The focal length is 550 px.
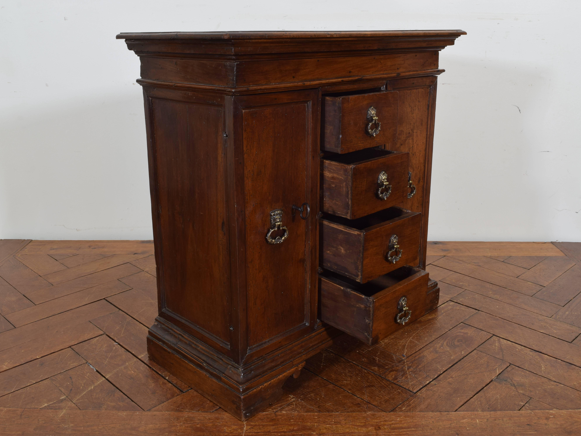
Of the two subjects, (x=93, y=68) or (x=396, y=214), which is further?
(x=93, y=68)

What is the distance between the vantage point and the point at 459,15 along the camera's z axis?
2166 mm

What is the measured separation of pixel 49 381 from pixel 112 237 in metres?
1.09

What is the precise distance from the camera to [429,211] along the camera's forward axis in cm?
246

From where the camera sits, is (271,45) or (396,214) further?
(396,214)

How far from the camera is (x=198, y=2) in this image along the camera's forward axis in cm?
214

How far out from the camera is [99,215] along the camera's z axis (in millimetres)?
2411

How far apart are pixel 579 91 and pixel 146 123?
70.7 inches

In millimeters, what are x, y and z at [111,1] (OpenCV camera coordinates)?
(-694, -839, 2143)

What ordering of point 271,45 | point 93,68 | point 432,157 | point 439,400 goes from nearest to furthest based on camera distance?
point 271,45 < point 439,400 < point 432,157 < point 93,68

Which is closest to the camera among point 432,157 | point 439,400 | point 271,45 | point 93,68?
point 271,45

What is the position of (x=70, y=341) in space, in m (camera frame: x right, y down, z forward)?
(-0.64, 0.36, 1.60)

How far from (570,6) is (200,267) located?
5.94 feet

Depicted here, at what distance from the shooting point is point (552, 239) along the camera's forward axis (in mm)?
2426

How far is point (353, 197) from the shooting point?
4.19ft

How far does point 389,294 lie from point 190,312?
0.50m

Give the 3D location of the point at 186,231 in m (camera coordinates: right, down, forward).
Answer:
(-0.25, 0.03, 1.33)

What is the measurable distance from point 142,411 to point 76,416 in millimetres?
151

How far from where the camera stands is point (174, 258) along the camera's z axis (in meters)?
1.40

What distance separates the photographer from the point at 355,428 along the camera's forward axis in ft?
4.07

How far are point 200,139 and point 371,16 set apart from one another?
1259 millimetres

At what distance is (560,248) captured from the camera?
2320 mm

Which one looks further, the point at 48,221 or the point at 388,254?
the point at 48,221
